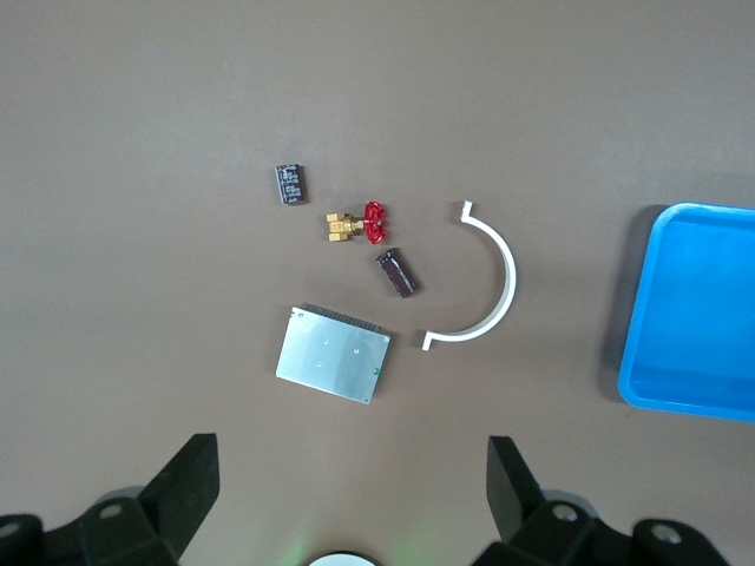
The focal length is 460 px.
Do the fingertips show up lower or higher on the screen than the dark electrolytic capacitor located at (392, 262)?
lower
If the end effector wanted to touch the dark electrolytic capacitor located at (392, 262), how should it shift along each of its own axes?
right: 2 cm; up: 6 cm; forward: 42 cm
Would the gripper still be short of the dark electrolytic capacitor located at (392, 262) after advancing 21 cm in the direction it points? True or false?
true
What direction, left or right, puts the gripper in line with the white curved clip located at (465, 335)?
right
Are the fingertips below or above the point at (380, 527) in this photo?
above
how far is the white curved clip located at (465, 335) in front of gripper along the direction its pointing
42 cm
